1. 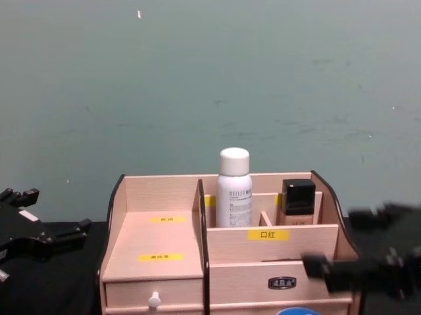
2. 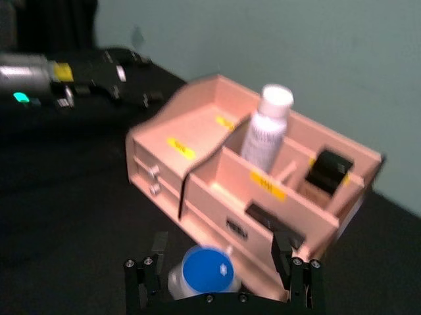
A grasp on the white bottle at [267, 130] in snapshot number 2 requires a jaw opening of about 42 millimeters.
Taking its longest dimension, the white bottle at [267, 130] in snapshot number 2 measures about 98 millimeters.
